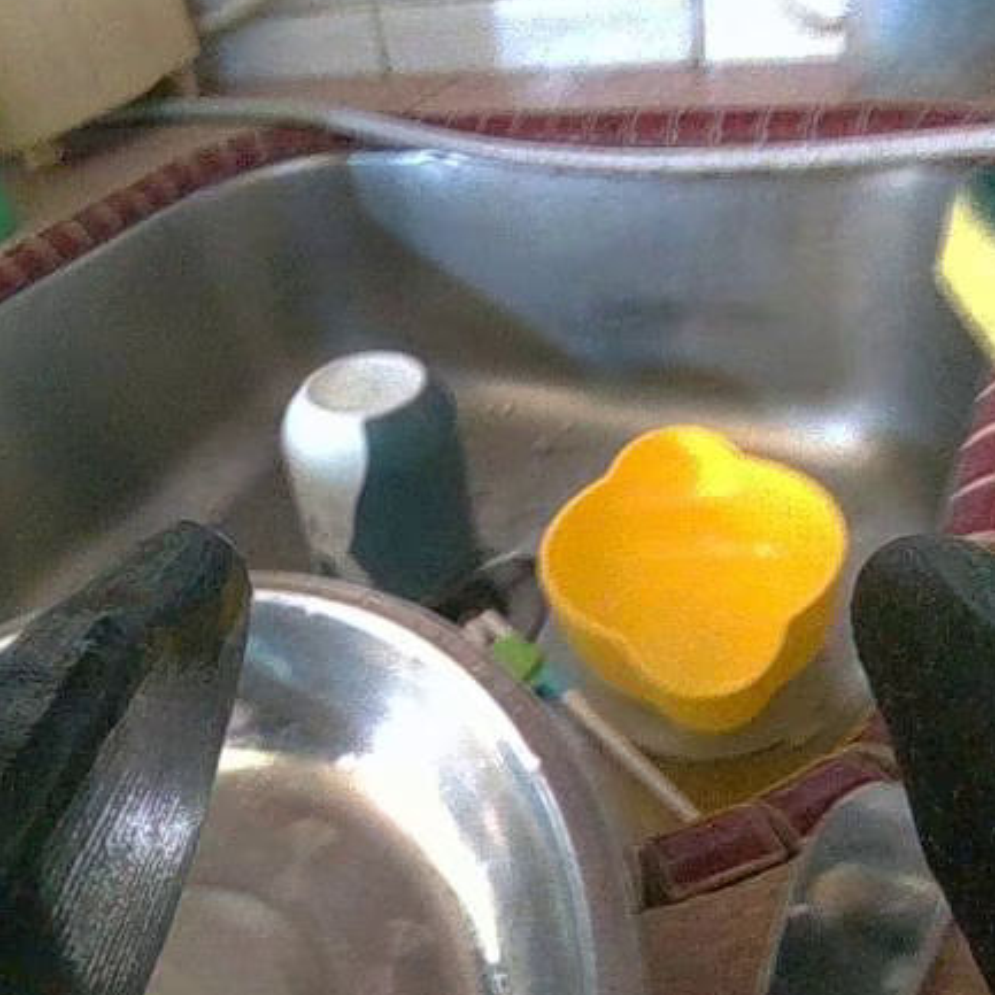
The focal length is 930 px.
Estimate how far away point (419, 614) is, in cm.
15.6
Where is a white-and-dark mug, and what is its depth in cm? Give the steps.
Position in the image: (371, 467)
Edge pixels: (295, 497), (465, 467)
Apparent size = sqrt((465 - 295)**2 + (497 - 467)**2) = 173 px
Actual size ~ 7.6 cm
Distance from the camera = focal length * actual size / apparent size = 930 * 7.6 / 173 = 40.9 cm
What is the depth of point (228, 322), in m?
0.500
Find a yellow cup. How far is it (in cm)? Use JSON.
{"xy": [692, 557], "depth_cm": 34.8}
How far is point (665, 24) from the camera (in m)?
0.440
